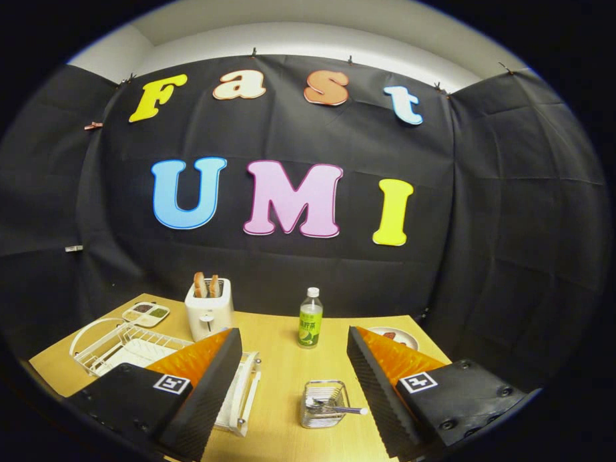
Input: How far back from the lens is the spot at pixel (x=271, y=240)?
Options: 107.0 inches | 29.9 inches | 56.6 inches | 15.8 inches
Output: 29.9 inches
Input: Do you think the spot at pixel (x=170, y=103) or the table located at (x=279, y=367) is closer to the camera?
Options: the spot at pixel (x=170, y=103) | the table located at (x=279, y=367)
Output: the table located at (x=279, y=367)
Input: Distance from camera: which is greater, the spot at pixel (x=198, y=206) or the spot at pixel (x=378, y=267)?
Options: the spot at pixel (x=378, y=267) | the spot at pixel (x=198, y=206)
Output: the spot at pixel (x=378, y=267)
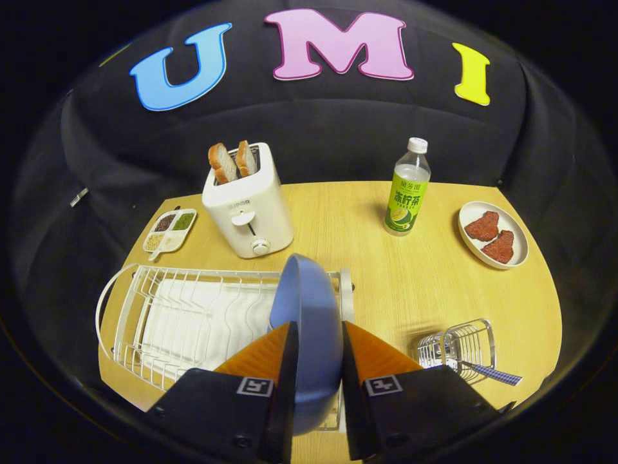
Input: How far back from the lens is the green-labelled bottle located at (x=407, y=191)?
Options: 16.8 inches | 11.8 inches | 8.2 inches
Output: 11.8 inches
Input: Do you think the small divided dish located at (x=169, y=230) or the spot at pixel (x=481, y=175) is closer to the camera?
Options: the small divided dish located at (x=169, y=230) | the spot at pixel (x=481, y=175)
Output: the small divided dish located at (x=169, y=230)
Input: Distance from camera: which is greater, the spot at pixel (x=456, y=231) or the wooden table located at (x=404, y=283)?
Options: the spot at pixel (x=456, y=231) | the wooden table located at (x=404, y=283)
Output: the spot at pixel (x=456, y=231)
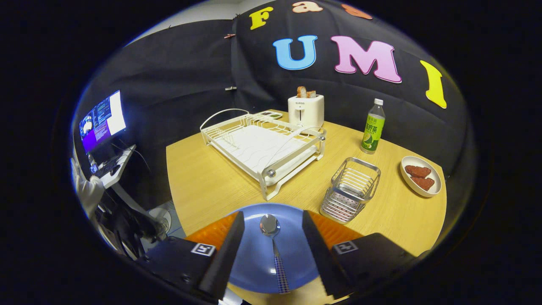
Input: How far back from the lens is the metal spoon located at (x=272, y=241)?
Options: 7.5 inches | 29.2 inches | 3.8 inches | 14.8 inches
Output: 7.5 inches
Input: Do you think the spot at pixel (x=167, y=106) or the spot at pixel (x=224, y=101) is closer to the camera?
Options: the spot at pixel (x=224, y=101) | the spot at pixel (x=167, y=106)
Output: the spot at pixel (x=167, y=106)
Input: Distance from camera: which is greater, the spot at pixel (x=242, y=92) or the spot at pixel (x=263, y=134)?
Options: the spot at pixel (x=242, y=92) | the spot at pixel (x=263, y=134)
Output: the spot at pixel (x=242, y=92)
